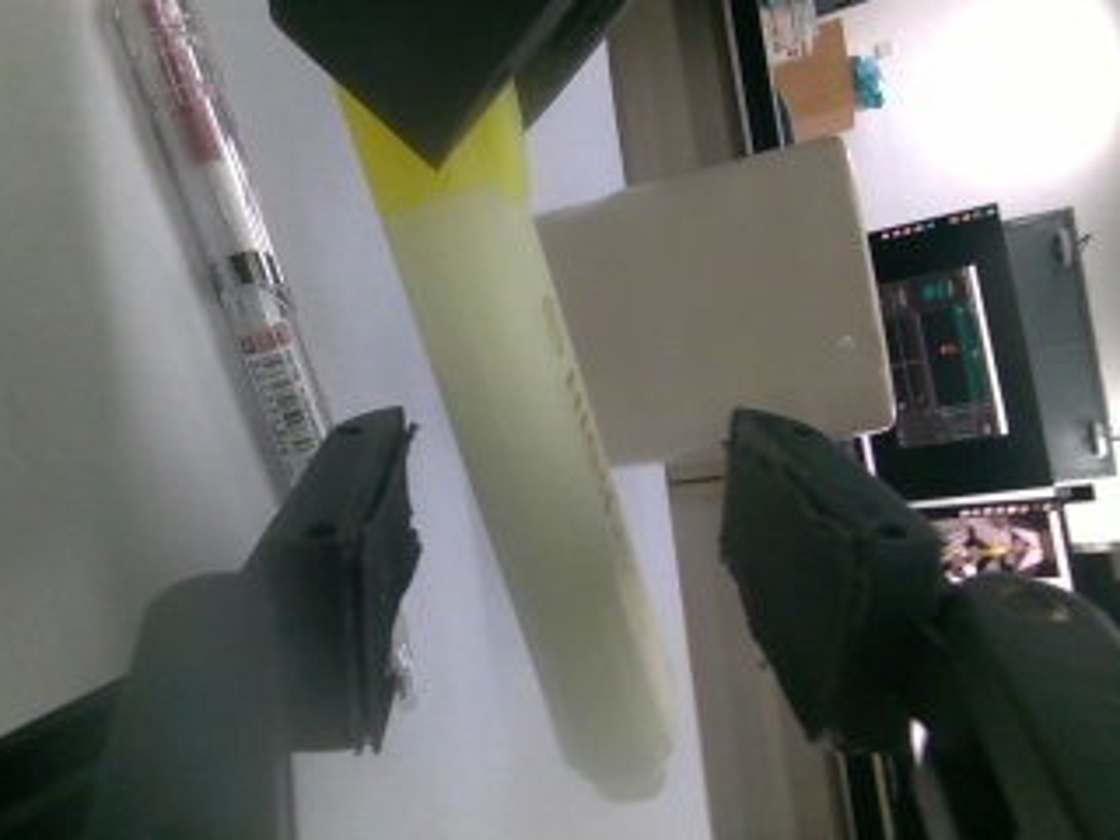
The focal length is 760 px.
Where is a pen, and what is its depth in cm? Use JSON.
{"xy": [162, 36], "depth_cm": 12.0}
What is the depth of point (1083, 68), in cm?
269.8
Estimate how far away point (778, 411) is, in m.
0.198
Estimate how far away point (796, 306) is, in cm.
19.4
